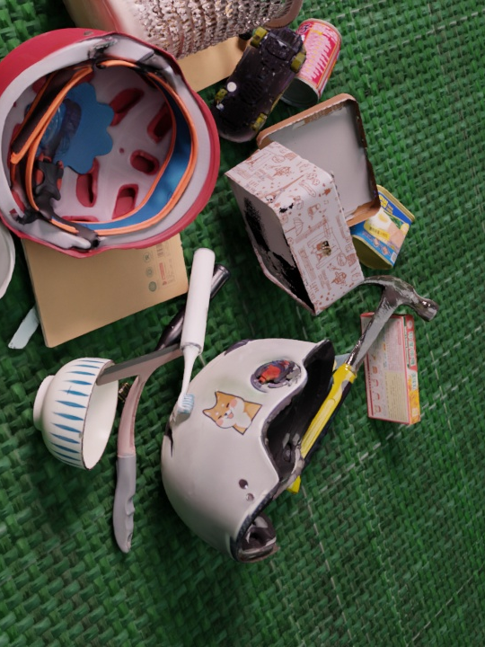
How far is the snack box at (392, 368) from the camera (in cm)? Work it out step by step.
Edge pixels: (395, 314), (403, 424)
Actual size ≈ 15.8 cm
Apparent size = √((403 − 395)² + (424 − 314)²) = 110 px
Focal length ≈ 820 px
Depth = focal length × actual size ÷ apparent size = 820 × 15.8 ÷ 110 = 117.8 cm
